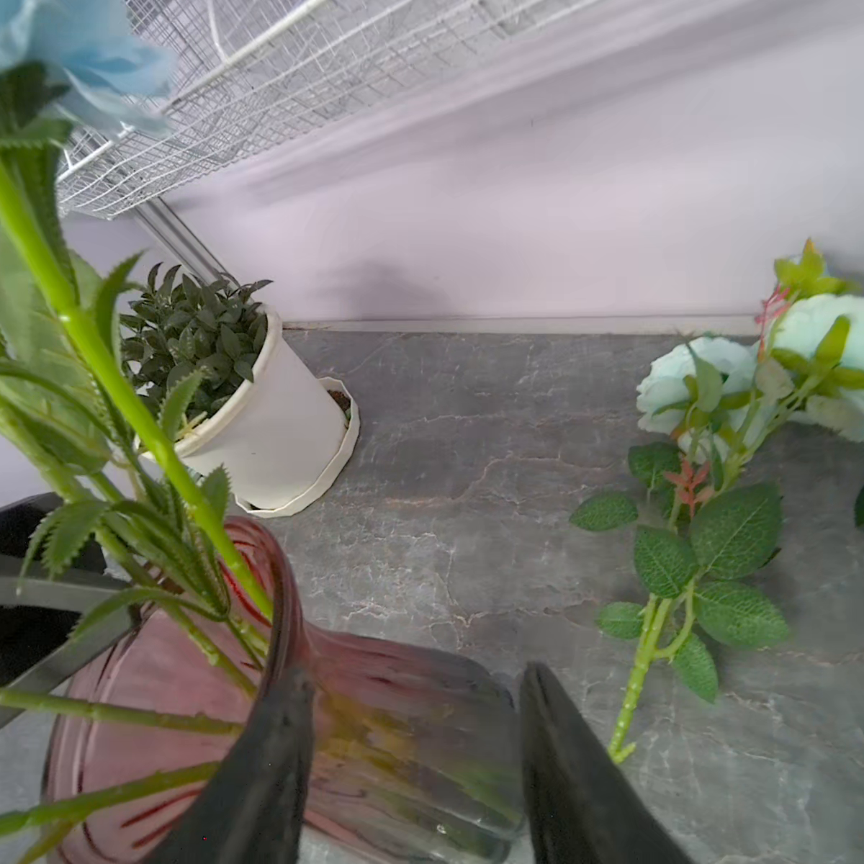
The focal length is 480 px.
Relative to the gripper, the white pot @ (281, 436) is on the left.
Measured left/right from the fingertips, the green plant @ (194, 325) sits 18.4 cm left.
Moving straight along its axis, the tool tip reaches the level of the white pot @ (281, 436) after 32.4 cm.
Relative to the camera, the green plant @ (194, 325) sits at a depth of 40.6 cm.
